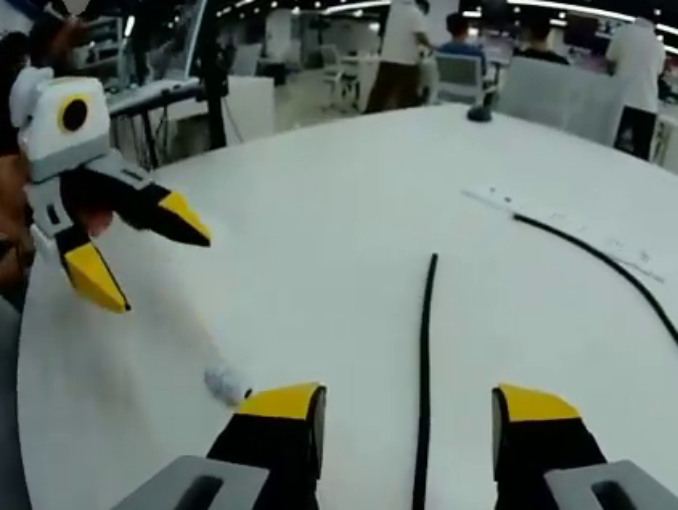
[request] Tell me whether pixel x=132, y=266 is closer to the camera than pixel x=314, y=332. (yes/no)
[reply] no
[request] Tell me whether pixel x=155, y=298 is closer to the camera than pixel x=469, y=78. (yes/no)
[reply] yes
[request] Tell me whether pixel x=278, y=58 is closer to the camera than pixel x=142, y=277. (yes/no)
[reply] no
[request] What's the depth of pixel x=593, y=319 in this frame? I need it in millimetres.
[reply] 232 millimetres
[request] Judging from the image, how far is pixel x=593, y=319 from pixel x=155, y=298? I need it in millimetres.
[reply] 397 millimetres
